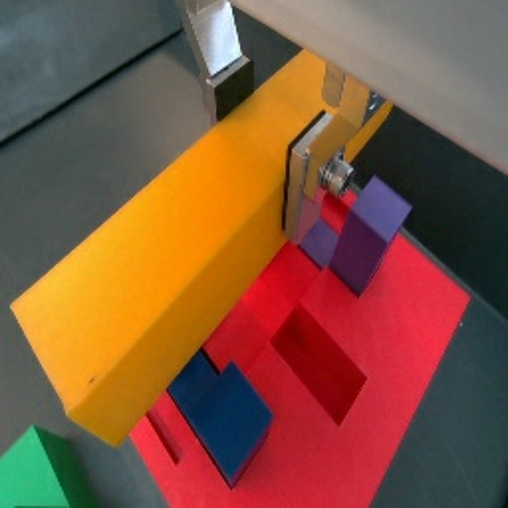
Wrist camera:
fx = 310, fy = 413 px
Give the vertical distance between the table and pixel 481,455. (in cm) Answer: 0.0 cm
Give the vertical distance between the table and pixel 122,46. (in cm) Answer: 1.6 cm
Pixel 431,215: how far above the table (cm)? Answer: 3.2 cm
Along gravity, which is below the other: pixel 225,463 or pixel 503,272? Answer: pixel 503,272
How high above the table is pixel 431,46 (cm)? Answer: 23.9 cm
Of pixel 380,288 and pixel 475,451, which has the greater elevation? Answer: pixel 380,288
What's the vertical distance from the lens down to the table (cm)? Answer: 26.9 cm
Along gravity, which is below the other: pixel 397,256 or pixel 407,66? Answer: pixel 397,256
